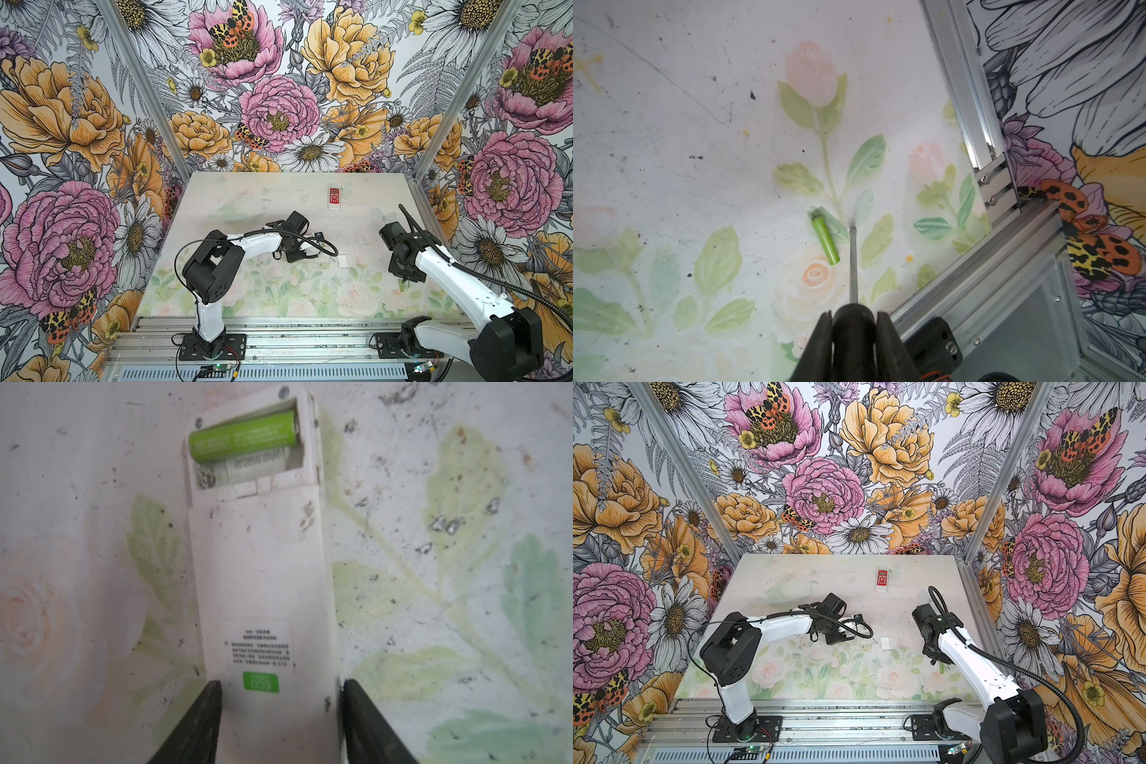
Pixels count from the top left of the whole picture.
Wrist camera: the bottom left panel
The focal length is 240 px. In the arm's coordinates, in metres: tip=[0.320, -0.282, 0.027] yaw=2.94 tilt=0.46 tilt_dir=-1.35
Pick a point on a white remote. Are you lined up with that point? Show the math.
White remote: at (261, 561)
Where the gripper would land: (282, 697)
Offset right in the picture ≈ -0.006 m
Offset up in the picture ≈ 0.051 m
Picture right, in the arm's axes = (cos(yaw), sin(yaw)) = (cos(2.94), sin(2.94)) = (-0.980, 0.200)
Picture up, in the arm's axes = (-sin(yaw), cos(yaw)) = (-0.200, -0.980)
Move = offset right × picture right + offset up × picture up = -0.006 × (-0.980, 0.200) + 0.051 × (-0.200, -0.980) = (-0.004, -0.051) m
Goal = tip + move = (0.320, -0.282) + (-0.004, -0.051) = (0.316, -0.333) m
Length of the move = √((-0.004)² + (-0.051)²) = 0.051 m
Lined up (within 0.02 m)? 0.051 ≥ 0.02, so no
